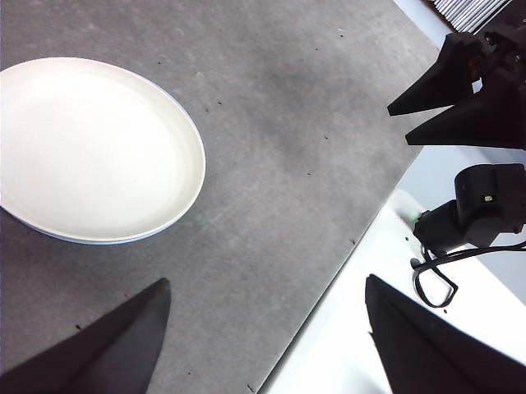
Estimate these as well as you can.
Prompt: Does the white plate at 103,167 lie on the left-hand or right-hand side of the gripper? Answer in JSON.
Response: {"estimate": "left"}

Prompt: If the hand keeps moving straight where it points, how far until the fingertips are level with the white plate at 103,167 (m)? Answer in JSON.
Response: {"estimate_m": 0.243}

